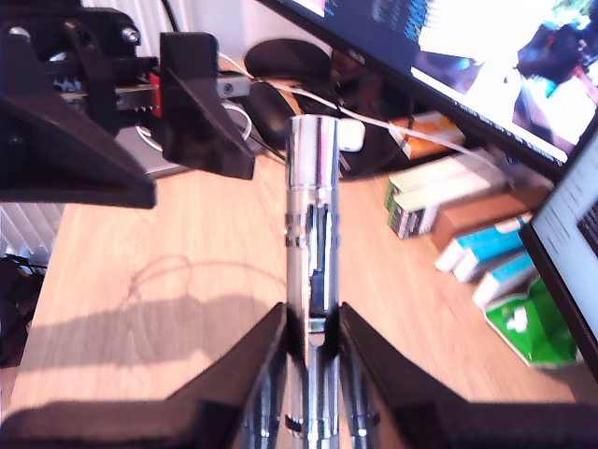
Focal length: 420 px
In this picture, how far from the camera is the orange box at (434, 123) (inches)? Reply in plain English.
Looks like 26.1 in.

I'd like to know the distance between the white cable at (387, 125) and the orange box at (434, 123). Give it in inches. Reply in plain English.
approx 2.9 in

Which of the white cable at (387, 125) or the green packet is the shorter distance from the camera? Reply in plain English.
The green packet is closer to the camera.

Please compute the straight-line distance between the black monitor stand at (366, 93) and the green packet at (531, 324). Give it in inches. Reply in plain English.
That's roughly 18.6 in.

